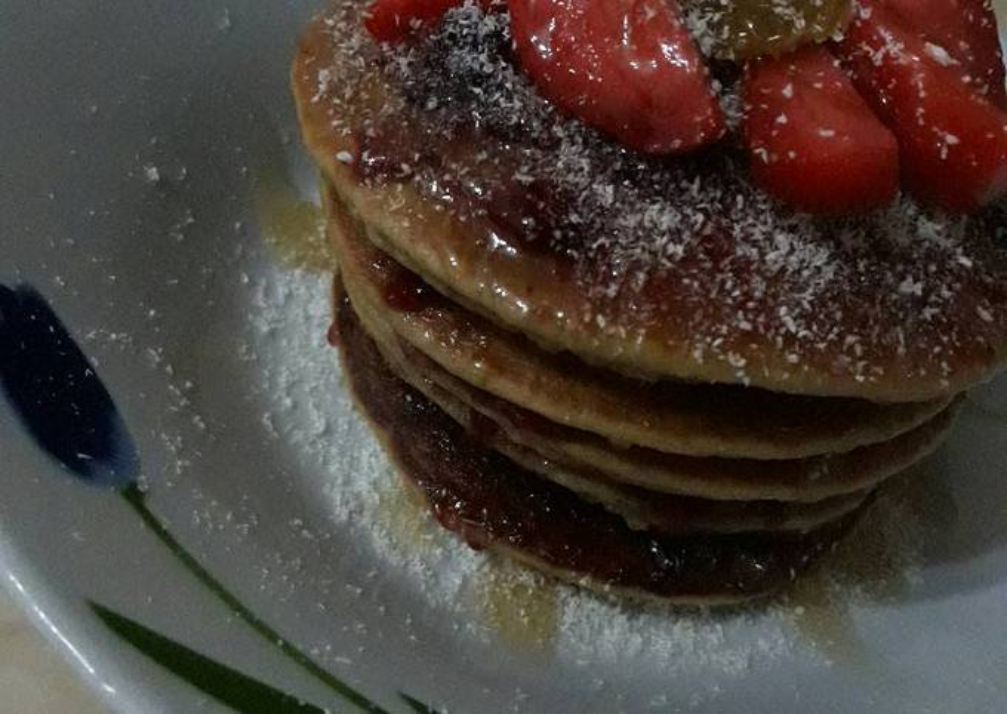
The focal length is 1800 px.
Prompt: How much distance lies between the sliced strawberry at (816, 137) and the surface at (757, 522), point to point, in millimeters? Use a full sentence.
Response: Taking depth into account, the sliced strawberry at (816, 137) and the surface at (757, 522) are 74 mm apart.

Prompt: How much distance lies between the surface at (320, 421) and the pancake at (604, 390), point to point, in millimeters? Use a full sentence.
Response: Taking depth into account, the surface at (320, 421) and the pancake at (604, 390) are 75 mm apart.

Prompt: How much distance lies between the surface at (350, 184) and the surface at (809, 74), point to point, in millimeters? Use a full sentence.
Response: Taking depth into account, the surface at (350, 184) and the surface at (809, 74) are 71 mm apart.

